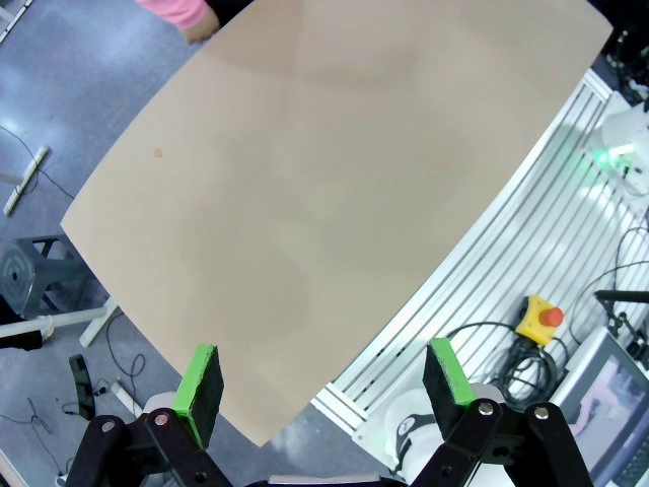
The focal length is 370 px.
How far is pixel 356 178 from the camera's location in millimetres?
586

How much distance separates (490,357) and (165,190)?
0.71m

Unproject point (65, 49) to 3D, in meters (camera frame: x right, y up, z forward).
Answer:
(-1.632, 1.267, 1.654)

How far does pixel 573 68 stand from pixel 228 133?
27.48 inches

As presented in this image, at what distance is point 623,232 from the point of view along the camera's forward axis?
0.68m

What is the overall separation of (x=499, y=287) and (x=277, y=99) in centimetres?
56.2

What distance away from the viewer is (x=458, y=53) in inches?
22.92

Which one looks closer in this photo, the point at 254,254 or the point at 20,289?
the point at 254,254

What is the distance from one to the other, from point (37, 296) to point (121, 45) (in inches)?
55.27

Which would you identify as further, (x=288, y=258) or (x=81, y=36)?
(x=81, y=36)

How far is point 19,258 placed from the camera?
1172 mm

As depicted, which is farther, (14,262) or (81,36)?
(81,36)

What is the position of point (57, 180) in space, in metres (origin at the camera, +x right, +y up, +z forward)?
(-1.445, 0.379, 1.601)

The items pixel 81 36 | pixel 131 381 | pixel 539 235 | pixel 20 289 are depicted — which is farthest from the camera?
pixel 81 36

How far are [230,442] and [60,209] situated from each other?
1461mm

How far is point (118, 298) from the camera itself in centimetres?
60.9

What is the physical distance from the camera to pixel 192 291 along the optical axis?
598 millimetres

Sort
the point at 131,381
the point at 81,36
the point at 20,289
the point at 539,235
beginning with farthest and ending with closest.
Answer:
the point at 81,36 → the point at 131,381 → the point at 20,289 → the point at 539,235

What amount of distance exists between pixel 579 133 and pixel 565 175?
0.12 meters

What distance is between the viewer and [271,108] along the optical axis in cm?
60.3

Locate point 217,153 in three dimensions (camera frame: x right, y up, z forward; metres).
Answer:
(-0.185, 0.167, 0.606)

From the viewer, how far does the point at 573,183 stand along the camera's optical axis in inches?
27.14

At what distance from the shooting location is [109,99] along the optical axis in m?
1.60
